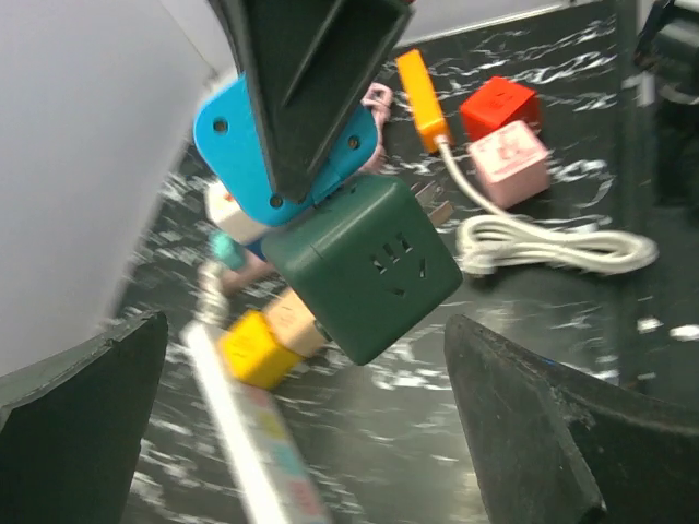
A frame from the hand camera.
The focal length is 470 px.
With a depth crop keeping only points farther than some threshold, which of the dark green cube at (362, 259) or the yellow cube at (259, 359) could be kept while the other is removed?
the yellow cube

To bring the camera into contact with one of the dark green cube at (362, 259) or the pink cube at (510, 152), which needs more travel?
the pink cube

Suppose the yellow cube at (259, 359) was accidentally set down in the pink cube at (510, 152)'s spot. To return it, should it go left or right in this view?
left

With the camera looking straight north, which compass direction, west or east, leads from the dark green cube at (362, 259) toward the pink cube at (510, 152)?
east

